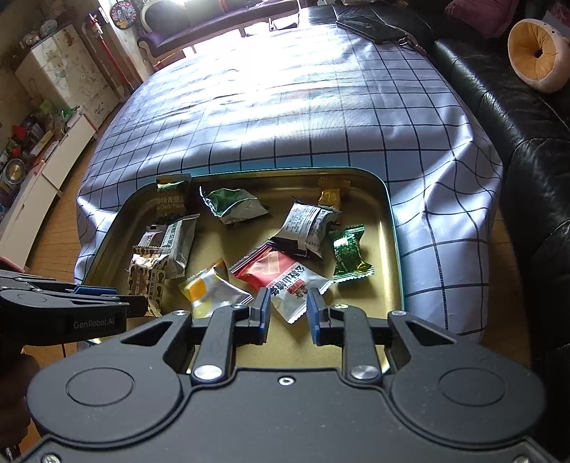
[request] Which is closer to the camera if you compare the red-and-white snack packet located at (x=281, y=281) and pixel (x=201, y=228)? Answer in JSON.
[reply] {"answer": "red-and-white snack packet located at (x=281, y=281)"}
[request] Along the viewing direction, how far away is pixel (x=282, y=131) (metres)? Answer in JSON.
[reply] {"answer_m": 0.304}
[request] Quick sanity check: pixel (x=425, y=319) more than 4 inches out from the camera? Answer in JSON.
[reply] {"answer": true}
